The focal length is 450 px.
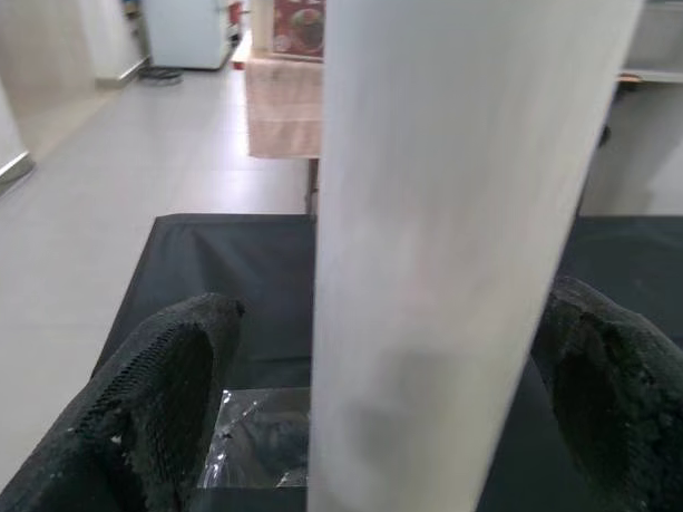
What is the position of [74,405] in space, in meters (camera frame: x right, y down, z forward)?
(-0.037, 0.020, 0.061)

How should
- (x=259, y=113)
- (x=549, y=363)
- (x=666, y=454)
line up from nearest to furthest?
1. (x=666, y=454)
2. (x=549, y=363)
3. (x=259, y=113)

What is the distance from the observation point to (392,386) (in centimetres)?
6.6

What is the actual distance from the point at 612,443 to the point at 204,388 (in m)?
0.065

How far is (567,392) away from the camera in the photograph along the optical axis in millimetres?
77

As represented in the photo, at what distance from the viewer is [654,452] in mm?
60

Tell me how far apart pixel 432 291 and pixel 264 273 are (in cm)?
36.3

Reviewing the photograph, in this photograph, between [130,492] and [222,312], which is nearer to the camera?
[130,492]

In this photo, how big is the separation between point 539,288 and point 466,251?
0.013 metres

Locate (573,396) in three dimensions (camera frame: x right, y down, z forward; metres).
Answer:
(0.039, 0.024, 0.076)

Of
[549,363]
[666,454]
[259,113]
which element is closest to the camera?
[666,454]

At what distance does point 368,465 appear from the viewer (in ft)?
0.244

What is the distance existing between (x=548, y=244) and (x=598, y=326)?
2.6 cm

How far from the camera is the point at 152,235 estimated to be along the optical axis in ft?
1.460

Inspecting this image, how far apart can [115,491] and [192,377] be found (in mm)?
19

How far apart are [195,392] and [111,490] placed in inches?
0.74

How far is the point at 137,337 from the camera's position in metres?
0.072

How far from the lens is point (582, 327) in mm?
76

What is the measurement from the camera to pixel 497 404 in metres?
0.065

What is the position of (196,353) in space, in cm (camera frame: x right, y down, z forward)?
(-2.4, 1.6, 7.6)

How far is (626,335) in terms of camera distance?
69mm

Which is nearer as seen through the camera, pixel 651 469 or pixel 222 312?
pixel 651 469

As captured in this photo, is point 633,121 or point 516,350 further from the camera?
point 633,121
